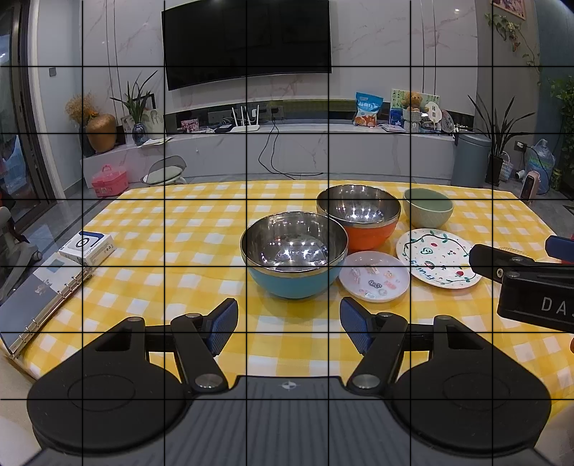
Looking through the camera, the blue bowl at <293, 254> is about 36.1 cm away.
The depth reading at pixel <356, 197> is 43.0 cm.
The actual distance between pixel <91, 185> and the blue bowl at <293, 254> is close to 248.5 cm.
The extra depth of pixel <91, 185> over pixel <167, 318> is 165.8 cm.
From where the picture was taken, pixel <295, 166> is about 177.6 cm away.
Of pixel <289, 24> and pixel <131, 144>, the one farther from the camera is pixel <131, 144>.
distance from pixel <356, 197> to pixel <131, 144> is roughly 217.9 cm
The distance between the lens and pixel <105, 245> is 41.0 cm.
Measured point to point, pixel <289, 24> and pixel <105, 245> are 176.2 cm apart.
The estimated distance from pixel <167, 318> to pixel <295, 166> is 160.4 cm.
